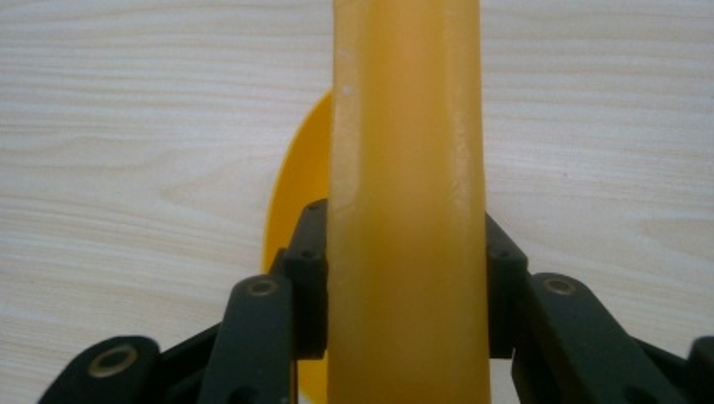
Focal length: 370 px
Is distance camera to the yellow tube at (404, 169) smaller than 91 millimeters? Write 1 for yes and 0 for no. 1
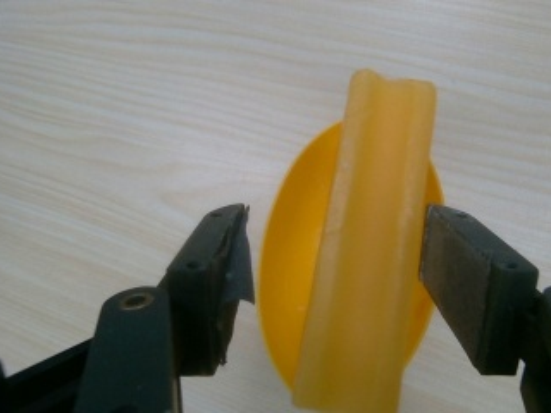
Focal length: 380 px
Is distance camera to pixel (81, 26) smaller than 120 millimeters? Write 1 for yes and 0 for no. 0
